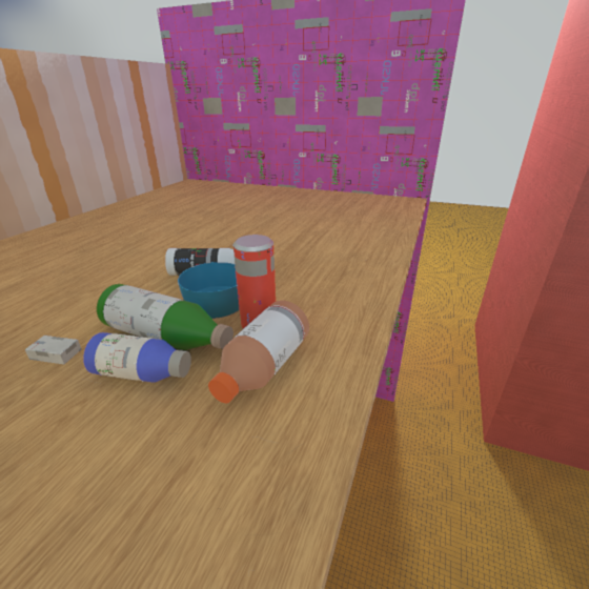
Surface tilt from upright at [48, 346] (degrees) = 89
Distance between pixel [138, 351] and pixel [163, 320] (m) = 0.057
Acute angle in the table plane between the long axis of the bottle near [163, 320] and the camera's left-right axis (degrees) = 25
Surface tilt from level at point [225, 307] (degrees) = 79
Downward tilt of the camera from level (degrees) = 30
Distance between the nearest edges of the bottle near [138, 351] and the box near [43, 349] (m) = 0.056
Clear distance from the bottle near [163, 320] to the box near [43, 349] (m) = 0.039
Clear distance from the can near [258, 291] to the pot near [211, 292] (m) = 0.020
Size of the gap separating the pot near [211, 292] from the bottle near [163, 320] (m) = 0.023
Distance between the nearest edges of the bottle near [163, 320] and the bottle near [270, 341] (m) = 0.018
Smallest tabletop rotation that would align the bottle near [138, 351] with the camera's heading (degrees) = 78
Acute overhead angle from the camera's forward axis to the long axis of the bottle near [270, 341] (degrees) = 28
